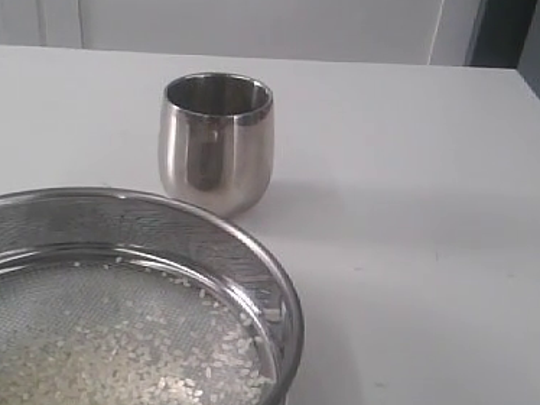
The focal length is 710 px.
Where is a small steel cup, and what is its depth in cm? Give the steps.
Position in the image: (230, 167)
Opposite edges: (159, 144), (273, 144)
Size in pixels = 273 - 159 = 114 px
Physical size ≈ 7.1 cm
Depth = focal length * physical size / size in pixels = 710 * 7.1 / 114 = 44.2 cm
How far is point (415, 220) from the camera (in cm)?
47.1
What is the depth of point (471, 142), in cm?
56.6
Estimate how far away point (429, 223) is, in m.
0.47
